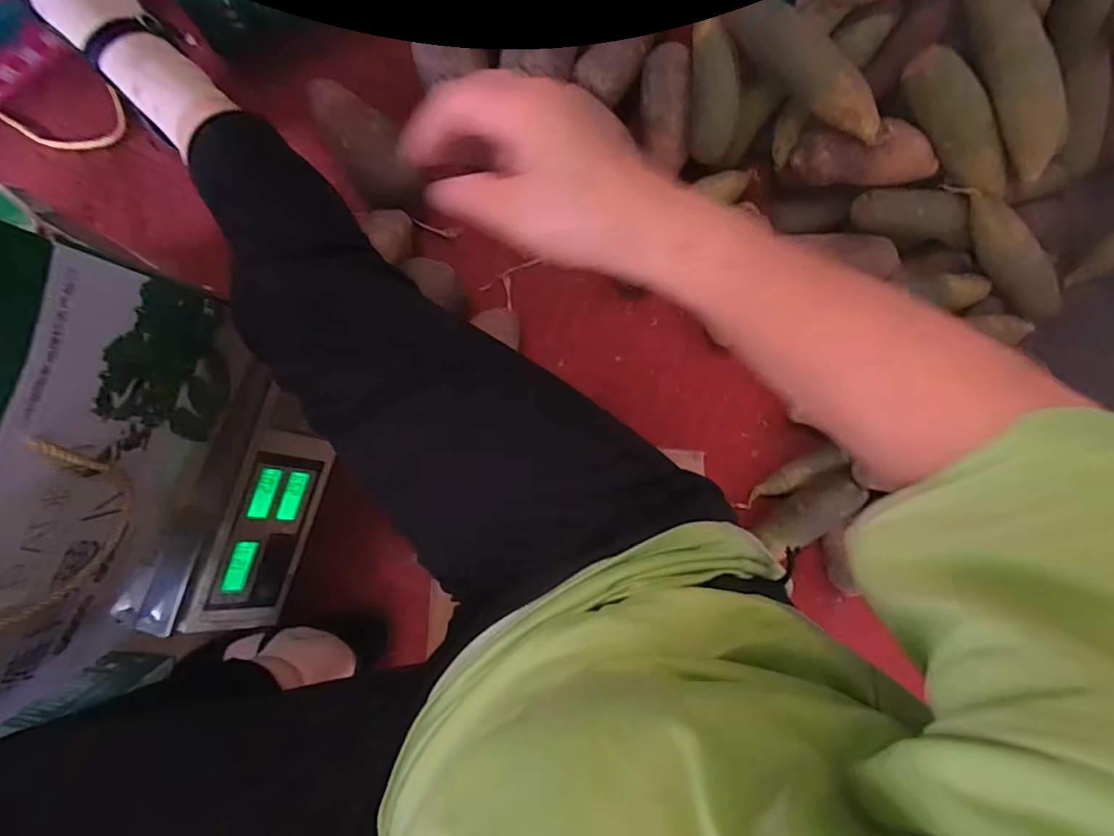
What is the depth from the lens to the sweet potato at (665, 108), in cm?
61.3
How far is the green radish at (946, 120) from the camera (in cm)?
54.4
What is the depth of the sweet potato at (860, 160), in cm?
56.6
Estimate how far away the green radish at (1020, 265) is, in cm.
59.7
